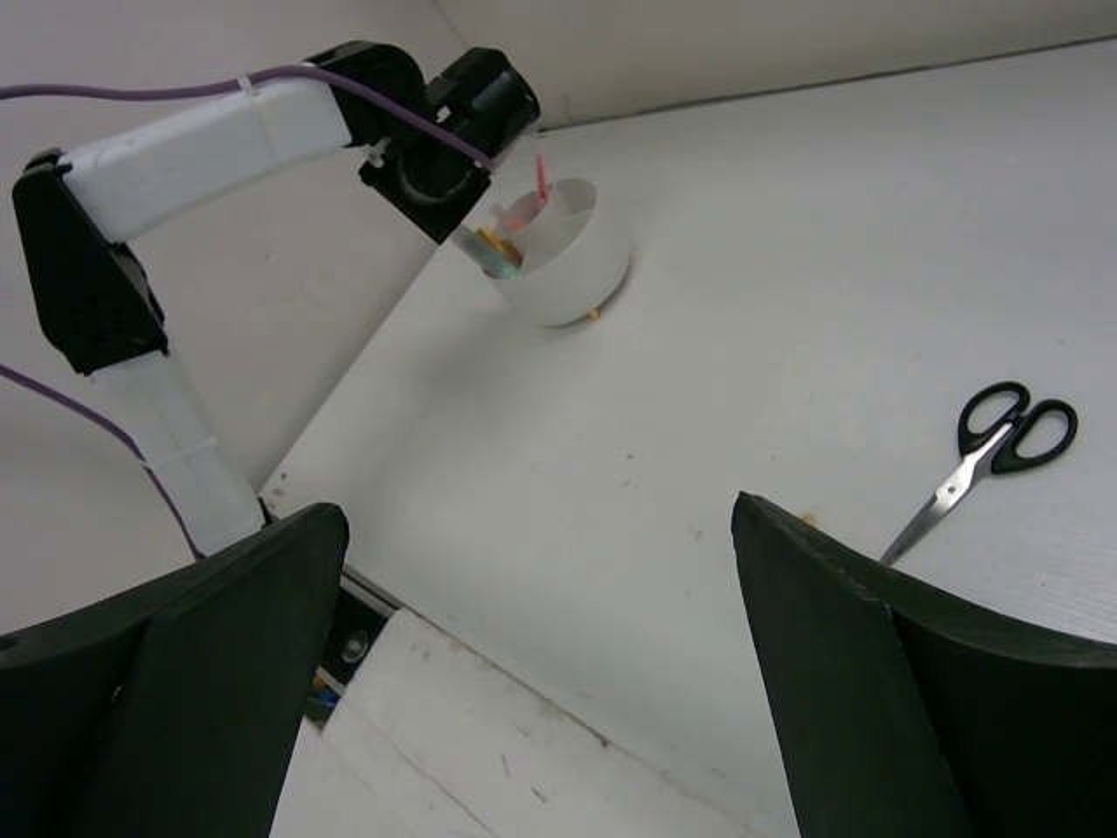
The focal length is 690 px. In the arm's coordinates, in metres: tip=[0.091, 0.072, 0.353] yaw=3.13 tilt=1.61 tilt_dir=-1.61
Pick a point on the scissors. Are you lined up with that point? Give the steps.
Scissors: pixel (990, 453)
Where the gripper would land if lowered vertically: (883, 825)
Error right in the picture ≈ 0.129 m
Error up in the picture ≈ 0.193 m
Picture right, in the arm's axes = (cos(yaw), sin(yaw)) = (cos(3.13), sin(3.13)) = (-1.000, 0.012)
Picture up, in the arm's axes = (-sin(yaw), cos(yaw)) = (-0.012, -1.000)
Move = error right × picture right + error up × picture up = 0.129 × (-1.000, 0.012) + 0.193 × (-0.012, -1.000) = (-0.131, -0.191) m
Target = tip + move = (0.091, 0.072) + (-0.131, -0.191) = (-0.040, -0.119) m
Length of the move = √((-0.131)² + (-0.191)²) = 0.232 m
Lined up (within 0.02 m)? 0.232 ≥ 0.02, so no
